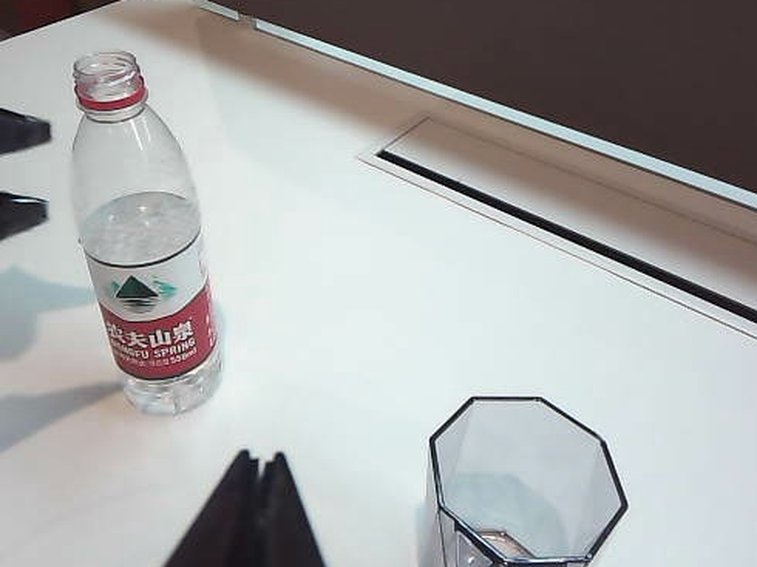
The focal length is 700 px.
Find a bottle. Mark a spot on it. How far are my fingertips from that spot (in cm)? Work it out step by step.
Where the fingertips would meet: pixel (264, 483), depth ≈ 9.6 cm
Bottle: pixel (133, 200), depth ≈ 33.9 cm
Forward = object depth - fingertip depth = 33.9 - 9.6 = 24.3 cm
Right of the fingertips ≈ -8.6 cm
Down from the fingertips ≈ -4.2 cm
Distance = √(forward² + right² + down²) = √(24.3² + (-8.6)² + (-4.2)²) = 26.1 cm
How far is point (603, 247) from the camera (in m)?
0.573
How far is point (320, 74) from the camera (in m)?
0.820
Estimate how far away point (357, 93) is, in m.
0.782
